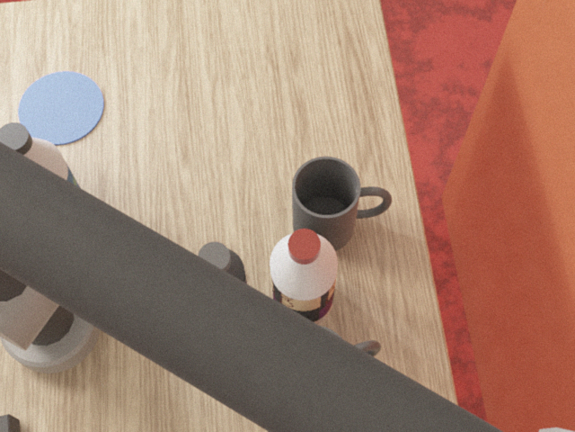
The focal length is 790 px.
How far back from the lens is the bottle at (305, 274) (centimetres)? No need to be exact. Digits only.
73
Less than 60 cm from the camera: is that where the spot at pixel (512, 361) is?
No.
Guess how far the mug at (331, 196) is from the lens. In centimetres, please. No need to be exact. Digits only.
90
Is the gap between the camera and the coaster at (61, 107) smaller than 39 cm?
No.
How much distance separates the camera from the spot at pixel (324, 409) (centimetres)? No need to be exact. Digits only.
37
